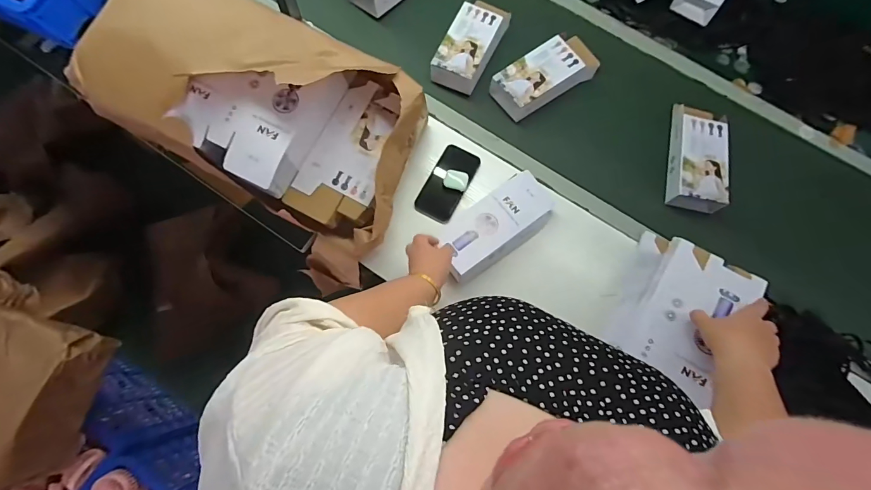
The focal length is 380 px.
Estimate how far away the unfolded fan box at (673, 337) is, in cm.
65.8
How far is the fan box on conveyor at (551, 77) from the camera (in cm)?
84.6
